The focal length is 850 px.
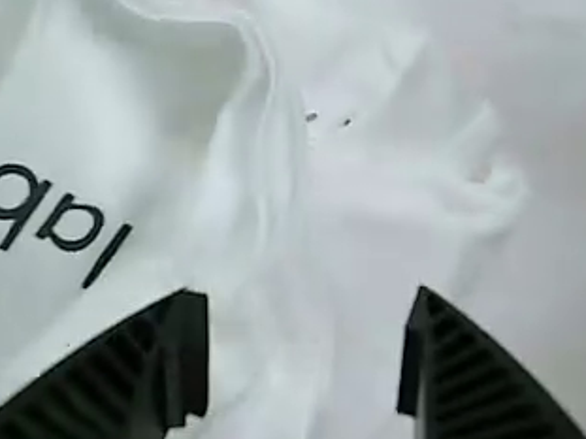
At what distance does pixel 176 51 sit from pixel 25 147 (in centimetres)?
4.3

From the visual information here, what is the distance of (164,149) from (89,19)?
0.114 ft

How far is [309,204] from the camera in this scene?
214mm

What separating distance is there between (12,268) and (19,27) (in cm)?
5.9

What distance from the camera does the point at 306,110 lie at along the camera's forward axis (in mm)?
208

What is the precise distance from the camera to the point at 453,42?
0.20m

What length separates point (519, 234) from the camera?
0.22 meters

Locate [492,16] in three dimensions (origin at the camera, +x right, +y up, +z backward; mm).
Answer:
(47, 48, -201)

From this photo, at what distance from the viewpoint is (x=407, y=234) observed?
0.711 feet

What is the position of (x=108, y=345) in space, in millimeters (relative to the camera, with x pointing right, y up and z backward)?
(-25, -17, -115)

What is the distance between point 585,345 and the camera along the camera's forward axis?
223 millimetres

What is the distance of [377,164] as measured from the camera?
8.35 inches

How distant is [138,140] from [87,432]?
0.365 ft

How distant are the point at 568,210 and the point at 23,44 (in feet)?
0.46

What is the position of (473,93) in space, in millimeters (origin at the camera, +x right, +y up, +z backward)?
(43, 30, -207)

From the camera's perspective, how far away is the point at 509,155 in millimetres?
211

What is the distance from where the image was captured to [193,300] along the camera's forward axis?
0.13m
